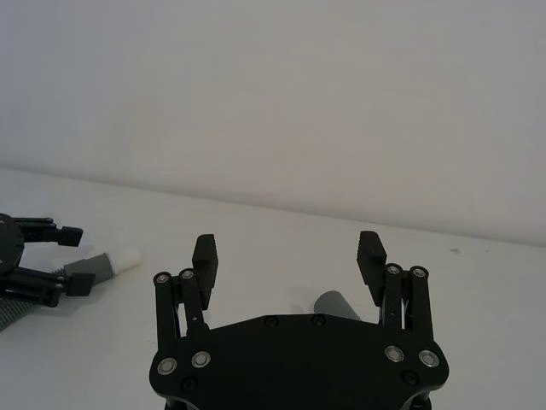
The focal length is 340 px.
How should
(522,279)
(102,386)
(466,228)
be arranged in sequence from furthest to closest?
(466,228)
(522,279)
(102,386)

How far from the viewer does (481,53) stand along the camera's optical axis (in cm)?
31.4

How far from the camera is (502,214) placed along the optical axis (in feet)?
1.263

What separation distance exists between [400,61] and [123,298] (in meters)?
0.354

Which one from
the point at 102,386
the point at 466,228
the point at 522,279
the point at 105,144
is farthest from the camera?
the point at 105,144

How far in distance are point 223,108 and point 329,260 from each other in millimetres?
222

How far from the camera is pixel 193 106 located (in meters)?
0.420

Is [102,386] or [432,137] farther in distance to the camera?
[432,137]

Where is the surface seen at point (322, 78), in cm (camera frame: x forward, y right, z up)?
(35.9, 5.2, 13.6)

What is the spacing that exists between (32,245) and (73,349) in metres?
0.169

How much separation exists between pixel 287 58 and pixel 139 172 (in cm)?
28.1

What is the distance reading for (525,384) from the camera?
24.5 centimetres

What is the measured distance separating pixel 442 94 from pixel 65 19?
446mm

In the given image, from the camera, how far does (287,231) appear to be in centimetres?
41.5

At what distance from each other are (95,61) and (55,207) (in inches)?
7.77

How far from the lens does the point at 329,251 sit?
385 millimetres

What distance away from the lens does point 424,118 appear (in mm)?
352

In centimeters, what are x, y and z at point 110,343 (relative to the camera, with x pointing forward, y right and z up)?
(27.2, -13.4, -11.4)

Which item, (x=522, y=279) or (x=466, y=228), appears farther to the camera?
(x=466, y=228)

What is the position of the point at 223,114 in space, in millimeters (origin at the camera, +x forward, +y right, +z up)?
(414, -63, 111)

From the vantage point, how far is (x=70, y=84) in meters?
0.454

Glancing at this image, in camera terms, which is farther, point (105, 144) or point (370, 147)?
point (105, 144)

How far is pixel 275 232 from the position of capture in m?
0.413
